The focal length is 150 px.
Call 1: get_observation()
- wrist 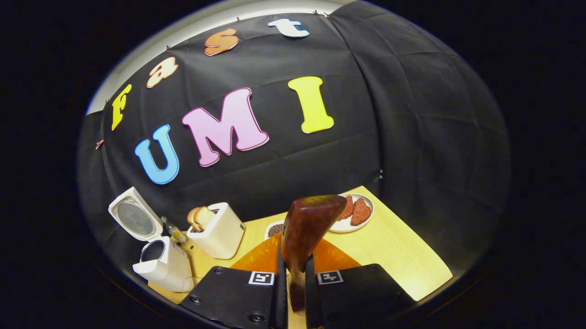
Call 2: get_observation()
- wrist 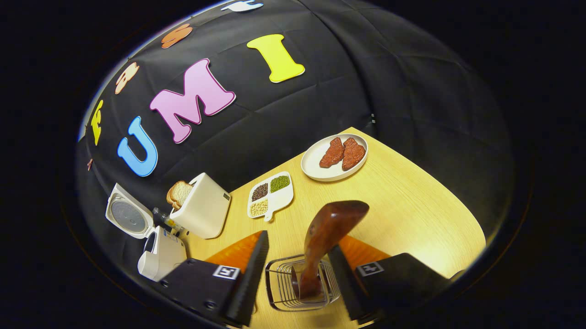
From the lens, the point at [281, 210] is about 37 cm away.
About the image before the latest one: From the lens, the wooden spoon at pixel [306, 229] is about 7 cm away.
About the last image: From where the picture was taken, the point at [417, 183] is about 22 cm away.
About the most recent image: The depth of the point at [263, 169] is 68 cm.
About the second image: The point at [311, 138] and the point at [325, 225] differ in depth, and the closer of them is the point at [325, 225].
